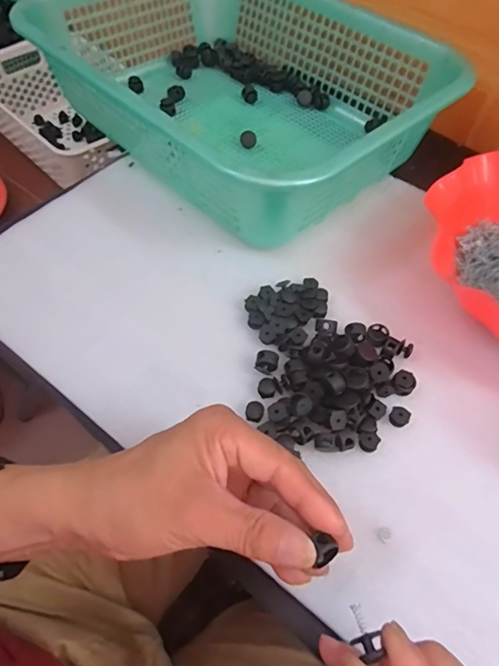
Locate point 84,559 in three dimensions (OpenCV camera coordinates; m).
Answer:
(-0.141, 0.195, 0.414)

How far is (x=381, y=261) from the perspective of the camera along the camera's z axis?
423mm

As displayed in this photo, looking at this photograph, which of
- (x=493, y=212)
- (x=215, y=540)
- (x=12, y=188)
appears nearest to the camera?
(x=215, y=540)

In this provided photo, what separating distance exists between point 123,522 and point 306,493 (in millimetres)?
87

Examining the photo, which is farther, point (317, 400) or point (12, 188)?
point (12, 188)

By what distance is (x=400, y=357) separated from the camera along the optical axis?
0.37 metres

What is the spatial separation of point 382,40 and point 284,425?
425 mm

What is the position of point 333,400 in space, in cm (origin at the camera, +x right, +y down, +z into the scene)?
(5.8, 4.7, 32.8)

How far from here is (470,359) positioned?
0.37m

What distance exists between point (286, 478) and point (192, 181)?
293mm

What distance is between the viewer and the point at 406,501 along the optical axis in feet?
1.03

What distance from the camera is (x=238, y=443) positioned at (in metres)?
0.24

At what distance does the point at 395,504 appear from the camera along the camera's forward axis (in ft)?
1.03

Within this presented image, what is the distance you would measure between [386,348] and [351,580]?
162 mm

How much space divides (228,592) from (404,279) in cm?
38.8

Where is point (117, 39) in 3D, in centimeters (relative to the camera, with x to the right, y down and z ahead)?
(-15.2, -34.0, 55.0)

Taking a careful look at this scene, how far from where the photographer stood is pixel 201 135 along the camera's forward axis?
19.83 inches

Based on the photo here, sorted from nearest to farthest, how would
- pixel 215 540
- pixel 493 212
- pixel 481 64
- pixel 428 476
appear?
pixel 215 540, pixel 428 476, pixel 493 212, pixel 481 64

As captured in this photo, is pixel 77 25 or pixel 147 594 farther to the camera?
pixel 77 25

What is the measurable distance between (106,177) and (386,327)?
31.0 centimetres

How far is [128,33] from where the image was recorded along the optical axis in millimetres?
556

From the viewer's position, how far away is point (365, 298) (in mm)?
400
